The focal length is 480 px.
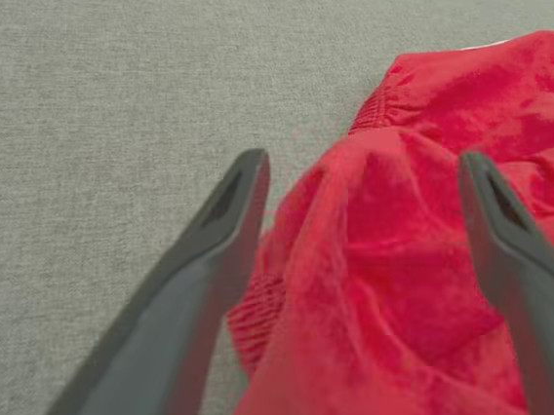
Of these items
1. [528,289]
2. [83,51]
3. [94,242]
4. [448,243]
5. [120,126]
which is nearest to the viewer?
[528,289]

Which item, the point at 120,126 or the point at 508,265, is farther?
the point at 120,126

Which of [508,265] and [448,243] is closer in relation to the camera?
[508,265]

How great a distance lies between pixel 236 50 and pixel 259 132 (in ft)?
0.21

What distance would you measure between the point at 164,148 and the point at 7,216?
0.06 meters

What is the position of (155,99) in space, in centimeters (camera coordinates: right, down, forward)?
(-5.4, -4.9, 22.1)

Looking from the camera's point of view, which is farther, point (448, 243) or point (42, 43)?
point (42, 43)

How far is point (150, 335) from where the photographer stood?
0.07 meters

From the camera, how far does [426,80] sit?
0.706ft

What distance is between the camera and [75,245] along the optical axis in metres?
0.17

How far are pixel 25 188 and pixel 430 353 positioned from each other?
15.1 centimetres

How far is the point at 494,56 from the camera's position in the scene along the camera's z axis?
222 mm

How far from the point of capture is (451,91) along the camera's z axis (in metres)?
0.21

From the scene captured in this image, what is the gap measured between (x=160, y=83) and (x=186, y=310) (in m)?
0.17

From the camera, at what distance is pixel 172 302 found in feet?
0.24

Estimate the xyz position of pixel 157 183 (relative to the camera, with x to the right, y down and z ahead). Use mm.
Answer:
(-45, -10, 194)

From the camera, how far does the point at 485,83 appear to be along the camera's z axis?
0.717ft

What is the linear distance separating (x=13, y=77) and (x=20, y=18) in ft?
0.16

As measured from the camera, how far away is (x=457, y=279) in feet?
0.48

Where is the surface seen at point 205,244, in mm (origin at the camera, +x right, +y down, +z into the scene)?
(-11, 6, 83)

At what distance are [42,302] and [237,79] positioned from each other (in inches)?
5.10

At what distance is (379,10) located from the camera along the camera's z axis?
1.019 feet

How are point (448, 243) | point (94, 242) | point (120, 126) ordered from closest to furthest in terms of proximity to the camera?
point (448, 243)
point (94, 242)
point (120, 126)
